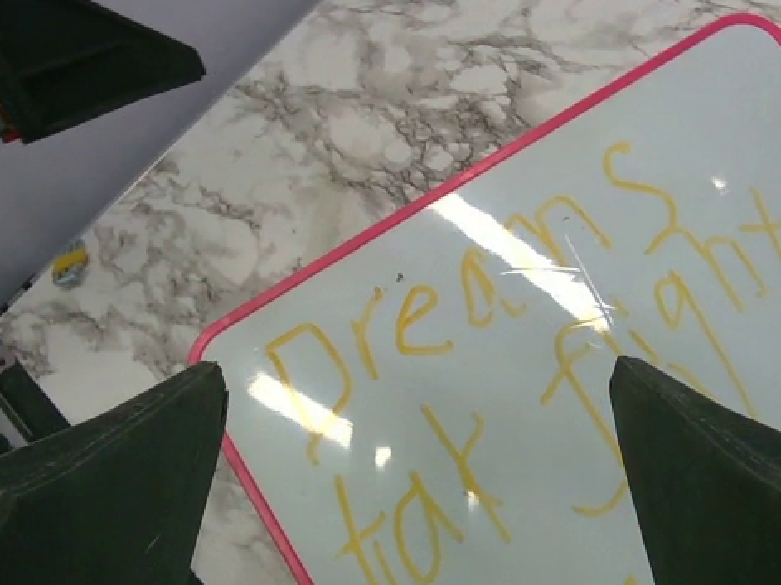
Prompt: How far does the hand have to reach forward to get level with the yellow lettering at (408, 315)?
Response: 11.1 centimetres

